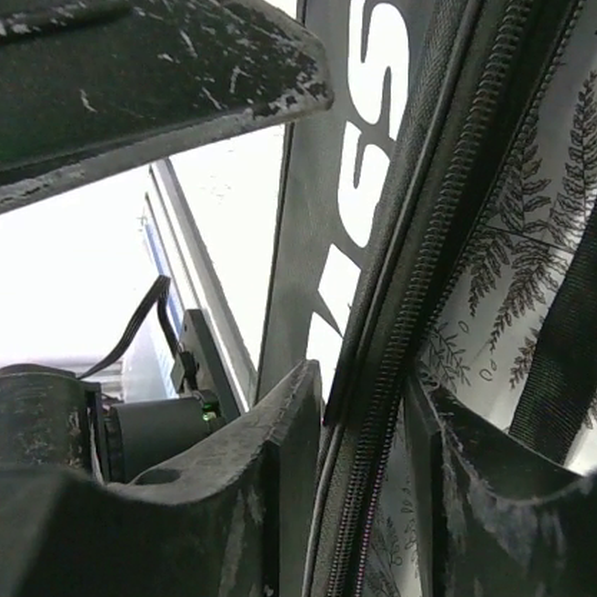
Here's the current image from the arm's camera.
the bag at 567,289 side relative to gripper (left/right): right
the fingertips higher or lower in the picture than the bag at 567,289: lower
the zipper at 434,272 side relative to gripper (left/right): right
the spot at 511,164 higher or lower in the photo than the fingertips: higher
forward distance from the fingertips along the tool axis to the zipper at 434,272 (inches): 0.4
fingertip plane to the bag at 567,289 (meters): 0.013
